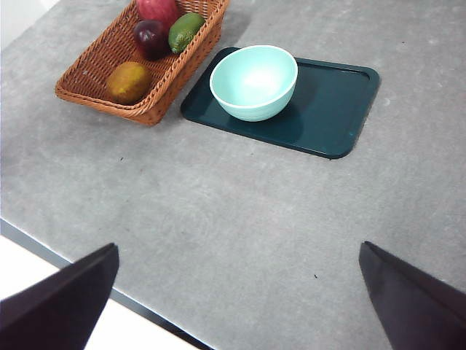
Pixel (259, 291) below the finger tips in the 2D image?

Yes

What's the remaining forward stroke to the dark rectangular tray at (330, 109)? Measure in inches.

About 13.9 inches

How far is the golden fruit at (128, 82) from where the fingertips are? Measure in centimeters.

About 43.9 centimeters

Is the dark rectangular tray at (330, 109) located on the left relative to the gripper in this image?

No

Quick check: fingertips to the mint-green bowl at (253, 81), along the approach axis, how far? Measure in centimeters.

About 40.8 centimeters

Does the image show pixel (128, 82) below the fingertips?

No

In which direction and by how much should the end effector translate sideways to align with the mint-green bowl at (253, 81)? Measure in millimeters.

Right by 22 millimeters

